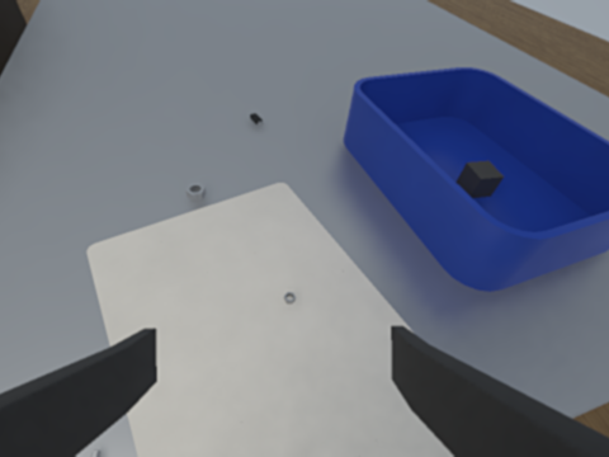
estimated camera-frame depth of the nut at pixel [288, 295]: 12.3 in
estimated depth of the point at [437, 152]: 19.4 in
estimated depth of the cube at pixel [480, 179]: 16.1 in
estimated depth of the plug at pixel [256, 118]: 19.9 in
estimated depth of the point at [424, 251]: 14.5 in
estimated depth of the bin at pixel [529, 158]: 19.0 in
